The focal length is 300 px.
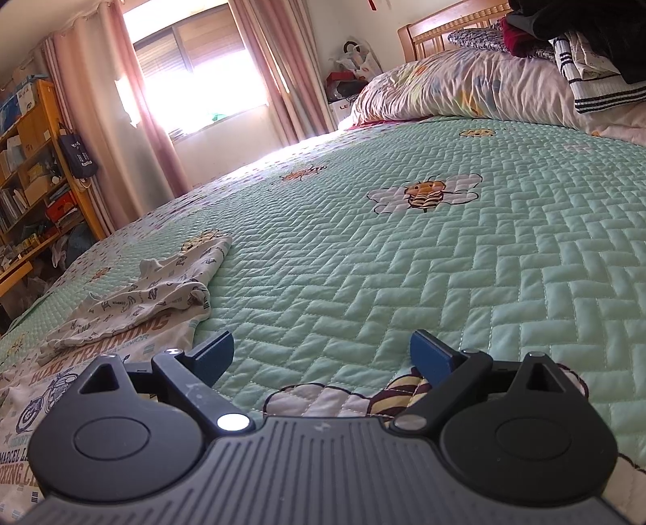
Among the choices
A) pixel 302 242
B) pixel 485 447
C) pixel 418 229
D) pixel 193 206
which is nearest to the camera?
pixel 485 447

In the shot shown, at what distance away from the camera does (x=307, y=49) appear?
2001 millimetres

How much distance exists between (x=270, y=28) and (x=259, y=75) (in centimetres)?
45.2

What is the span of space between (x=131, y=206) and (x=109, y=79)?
1121 mm

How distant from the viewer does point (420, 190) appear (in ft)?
1.135

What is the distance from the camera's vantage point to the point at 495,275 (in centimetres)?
16.6

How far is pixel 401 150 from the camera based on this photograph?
0.541 meters

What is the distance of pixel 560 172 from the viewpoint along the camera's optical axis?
0.834 ft

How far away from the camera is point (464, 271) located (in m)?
0.181

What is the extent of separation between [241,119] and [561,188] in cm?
246.3

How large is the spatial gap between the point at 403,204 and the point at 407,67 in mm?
1187

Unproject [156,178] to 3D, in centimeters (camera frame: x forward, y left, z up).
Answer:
(203.2, 131.0, 66.5)

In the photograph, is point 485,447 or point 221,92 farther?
point 221,92

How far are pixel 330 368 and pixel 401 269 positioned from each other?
92mm

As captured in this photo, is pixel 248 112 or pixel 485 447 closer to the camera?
pixel 485 447

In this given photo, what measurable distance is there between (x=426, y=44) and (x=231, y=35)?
2.214m

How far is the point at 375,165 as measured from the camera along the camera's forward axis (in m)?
0.510

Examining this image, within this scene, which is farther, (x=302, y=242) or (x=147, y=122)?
(x=147, y=122)

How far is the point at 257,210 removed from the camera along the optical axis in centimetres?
50.6

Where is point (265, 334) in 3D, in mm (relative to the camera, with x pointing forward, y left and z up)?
(199, 40, -48)

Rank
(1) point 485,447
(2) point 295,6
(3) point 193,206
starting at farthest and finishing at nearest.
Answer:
1. (2) point 295,6
2. (3) point 193,206
3. (1) point 485,447

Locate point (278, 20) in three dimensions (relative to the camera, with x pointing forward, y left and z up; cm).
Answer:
(185.0, 37.0, 197.5)

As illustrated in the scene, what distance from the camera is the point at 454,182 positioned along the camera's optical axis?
334 mm
